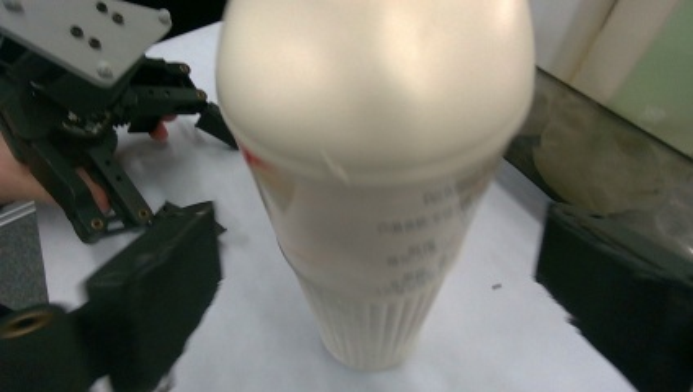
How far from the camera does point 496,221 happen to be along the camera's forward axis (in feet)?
0.758

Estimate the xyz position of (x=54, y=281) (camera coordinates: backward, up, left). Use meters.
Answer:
(-0.223, -0.055, 0.184)

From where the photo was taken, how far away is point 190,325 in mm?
75

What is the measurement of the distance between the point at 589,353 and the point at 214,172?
26.1 centimetres

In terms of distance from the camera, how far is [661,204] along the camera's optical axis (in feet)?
0.574

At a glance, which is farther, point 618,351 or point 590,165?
point 590,165

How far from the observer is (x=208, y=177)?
0.266 m

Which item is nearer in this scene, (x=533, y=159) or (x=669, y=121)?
(x=669, y=121)

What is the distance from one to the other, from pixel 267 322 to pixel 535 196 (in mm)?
191

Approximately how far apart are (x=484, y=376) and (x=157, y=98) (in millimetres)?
251

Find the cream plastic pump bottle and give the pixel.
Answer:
(371, 154)

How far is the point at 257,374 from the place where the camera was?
0.187m

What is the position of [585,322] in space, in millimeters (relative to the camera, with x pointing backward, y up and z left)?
(-76, -27, -52)

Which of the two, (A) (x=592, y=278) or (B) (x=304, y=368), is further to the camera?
(B) (x=304, y=368)

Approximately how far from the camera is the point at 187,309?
7.3 cm

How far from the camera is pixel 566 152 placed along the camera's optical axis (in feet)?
0.685

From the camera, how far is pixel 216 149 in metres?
0.282

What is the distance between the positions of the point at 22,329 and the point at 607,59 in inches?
8.94
